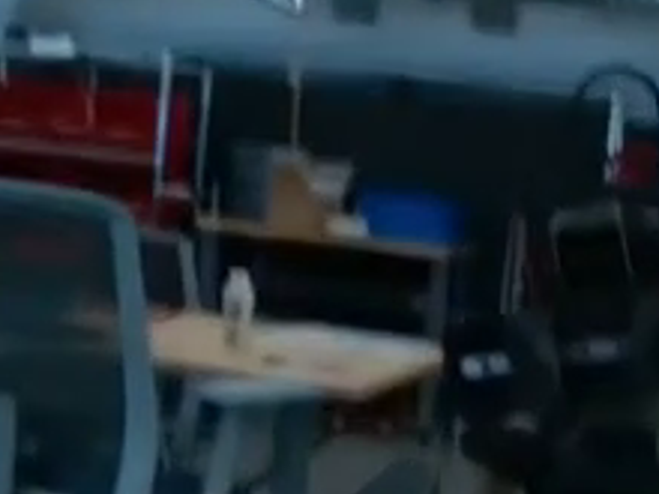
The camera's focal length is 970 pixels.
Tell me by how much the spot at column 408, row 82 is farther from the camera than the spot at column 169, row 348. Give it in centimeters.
255 centimeters.

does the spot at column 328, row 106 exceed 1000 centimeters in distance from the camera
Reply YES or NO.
NO.

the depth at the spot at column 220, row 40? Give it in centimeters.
504 centimeters.

